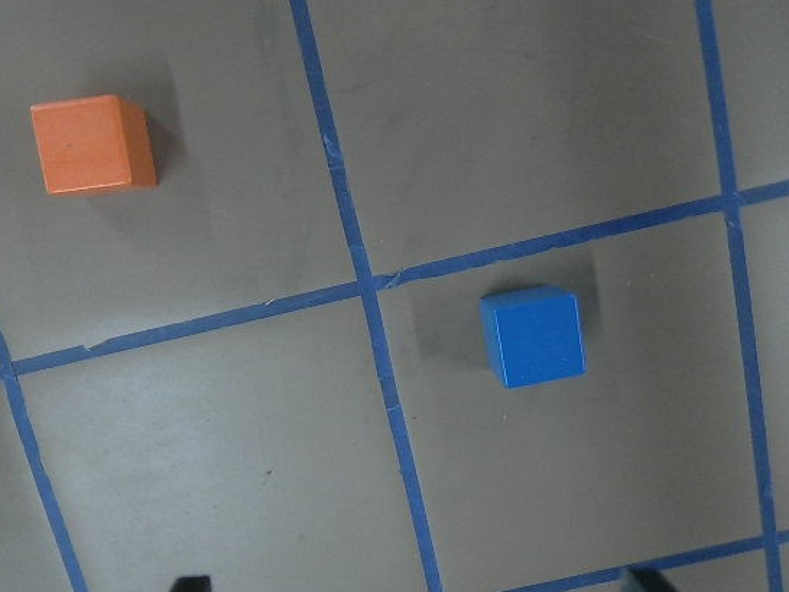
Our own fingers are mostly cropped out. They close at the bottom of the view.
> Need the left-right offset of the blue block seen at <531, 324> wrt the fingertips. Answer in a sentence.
Measured left/right from the fingertips, the blue block seen at <531, 324> sits 8.5 cm right.
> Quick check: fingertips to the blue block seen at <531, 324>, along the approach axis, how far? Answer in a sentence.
Moving straight along its axis, the tool tip reaches the level of the blue block seen at <531, 324> after 23.5 cm.
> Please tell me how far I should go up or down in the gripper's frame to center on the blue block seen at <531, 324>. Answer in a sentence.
Measured in the wrist cam image, the blue block seen at <531, 324>'s vertical distance from the end effector's aim line is 4.4 cm up.
